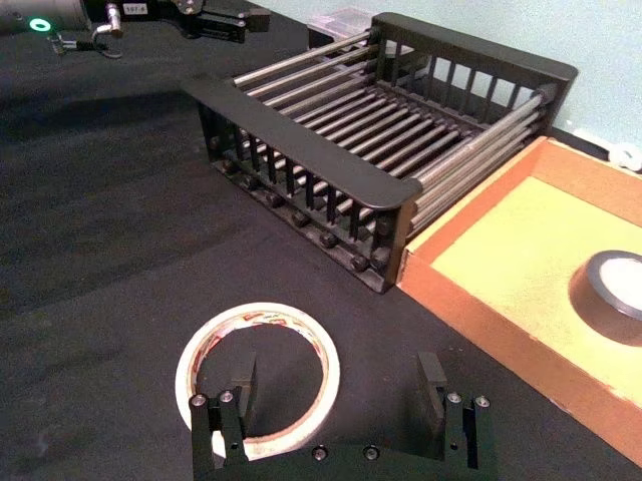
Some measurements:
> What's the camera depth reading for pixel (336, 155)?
It's 0.240 m away.
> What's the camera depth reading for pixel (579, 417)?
It's 0.215 m away.
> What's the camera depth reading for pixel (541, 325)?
It's 0.257 m away.
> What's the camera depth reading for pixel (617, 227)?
It's 0.321 m away.
